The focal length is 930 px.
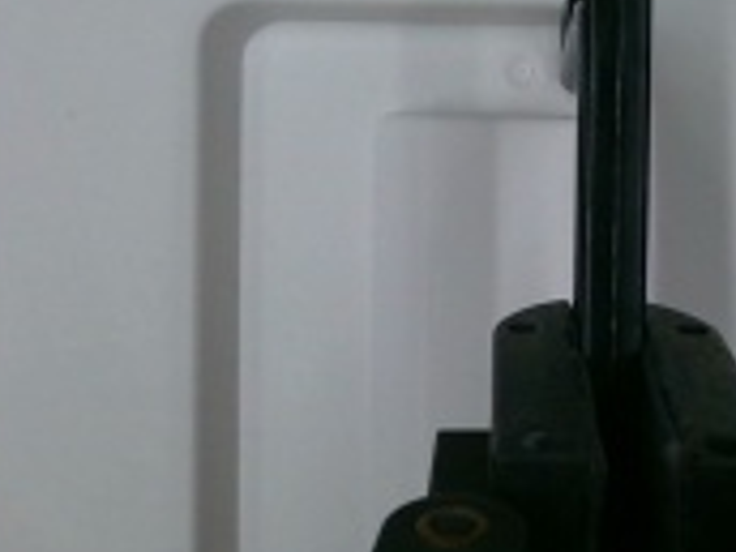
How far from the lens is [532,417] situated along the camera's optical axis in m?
0.081

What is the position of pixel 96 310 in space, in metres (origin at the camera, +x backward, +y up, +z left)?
(-0.150, -0.005, 0.041)

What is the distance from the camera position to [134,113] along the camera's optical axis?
0.151 metres

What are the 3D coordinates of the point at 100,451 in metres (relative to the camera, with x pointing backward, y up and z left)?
(-0.149, -0.027, 0.040)

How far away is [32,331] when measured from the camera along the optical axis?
0.149 meters

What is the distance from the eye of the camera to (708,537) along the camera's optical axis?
0.070m

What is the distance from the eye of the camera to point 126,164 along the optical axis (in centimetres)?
15.1

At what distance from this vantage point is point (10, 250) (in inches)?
5.86

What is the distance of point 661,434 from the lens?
77 millimetres

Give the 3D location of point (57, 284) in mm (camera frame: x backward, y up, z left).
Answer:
(-149, -1, 46)

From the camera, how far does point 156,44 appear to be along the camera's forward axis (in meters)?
0.148

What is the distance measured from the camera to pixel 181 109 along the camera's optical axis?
14.6 cm
